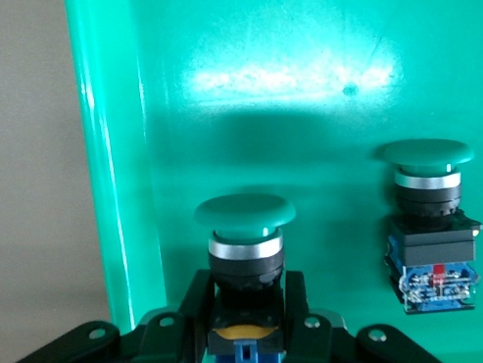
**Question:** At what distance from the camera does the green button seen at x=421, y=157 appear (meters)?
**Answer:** 0.175 m

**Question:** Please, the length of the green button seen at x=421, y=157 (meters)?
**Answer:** 0.041 m

